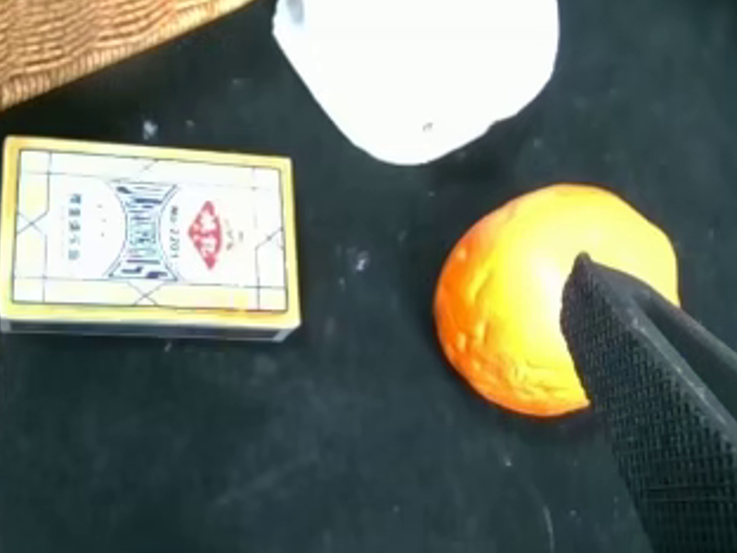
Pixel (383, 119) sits 28.8 cm from the camera.
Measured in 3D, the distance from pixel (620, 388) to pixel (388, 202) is 19.0 cm.
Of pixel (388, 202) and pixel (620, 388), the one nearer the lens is pixel (620, 388).
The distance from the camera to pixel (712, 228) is 34.9 cm.
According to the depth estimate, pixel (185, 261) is 24.0 cm from the camera.
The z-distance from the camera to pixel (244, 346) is 25.6 cm.
